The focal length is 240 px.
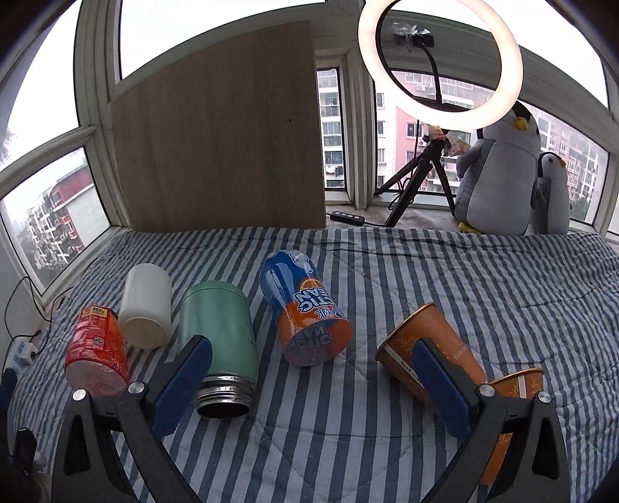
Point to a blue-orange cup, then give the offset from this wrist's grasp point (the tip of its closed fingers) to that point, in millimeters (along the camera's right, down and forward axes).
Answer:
(306,310), offset (-5, -2, 65)

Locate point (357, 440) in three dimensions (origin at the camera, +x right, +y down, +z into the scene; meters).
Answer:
(0.038, 0.140, 0.156)

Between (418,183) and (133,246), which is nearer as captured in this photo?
(418,183)

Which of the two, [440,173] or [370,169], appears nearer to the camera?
[440,173]

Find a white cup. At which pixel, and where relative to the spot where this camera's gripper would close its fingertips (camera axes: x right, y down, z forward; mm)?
(145,306), offset (-184, 5, 87)

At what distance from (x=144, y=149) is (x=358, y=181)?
496 mm

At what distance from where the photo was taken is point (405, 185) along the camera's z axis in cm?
39.8

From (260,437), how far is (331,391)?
77 millimetres

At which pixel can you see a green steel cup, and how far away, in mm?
(219,337), 180 mm

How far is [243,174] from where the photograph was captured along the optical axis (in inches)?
16.26

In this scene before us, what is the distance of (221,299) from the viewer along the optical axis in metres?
0.210

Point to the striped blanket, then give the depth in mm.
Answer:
(387, 445), 148 mm

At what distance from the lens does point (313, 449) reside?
0.503ft

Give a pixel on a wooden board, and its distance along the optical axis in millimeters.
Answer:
(221, 136), 377 millimeters

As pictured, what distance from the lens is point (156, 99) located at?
1.109 feet

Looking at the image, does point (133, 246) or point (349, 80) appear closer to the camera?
point (349, 80)

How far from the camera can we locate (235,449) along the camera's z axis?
0.503ft

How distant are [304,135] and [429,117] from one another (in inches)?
8.17

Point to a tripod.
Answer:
(423, 173)

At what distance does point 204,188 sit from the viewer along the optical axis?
0.441 metres

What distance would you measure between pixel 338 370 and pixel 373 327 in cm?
6.2

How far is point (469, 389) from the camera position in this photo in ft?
0.202

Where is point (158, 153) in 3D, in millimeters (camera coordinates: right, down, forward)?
(-339, -256, 408)
